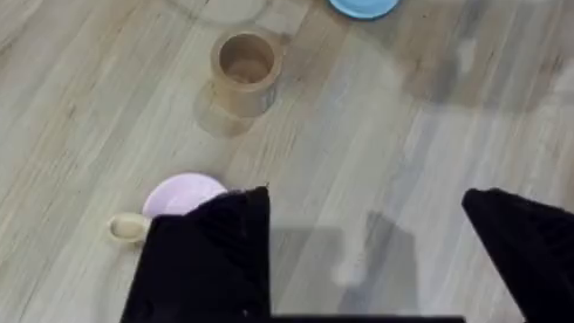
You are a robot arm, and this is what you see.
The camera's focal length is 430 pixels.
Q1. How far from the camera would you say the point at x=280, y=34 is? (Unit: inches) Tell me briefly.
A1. The camera is 16.2 in from the point at x=280, y=34.

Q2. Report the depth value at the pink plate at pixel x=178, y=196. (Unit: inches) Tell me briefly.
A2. 14.1 in.

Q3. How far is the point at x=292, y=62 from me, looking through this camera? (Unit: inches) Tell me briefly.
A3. Somewhere near 16.0 in.

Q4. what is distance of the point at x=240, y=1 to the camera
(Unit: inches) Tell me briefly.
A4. Looks like 16.3 in.

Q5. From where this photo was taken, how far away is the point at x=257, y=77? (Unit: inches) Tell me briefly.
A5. It's roughly 15.2 in from the lens.

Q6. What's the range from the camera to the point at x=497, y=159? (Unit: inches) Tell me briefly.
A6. That's 15.9 in.

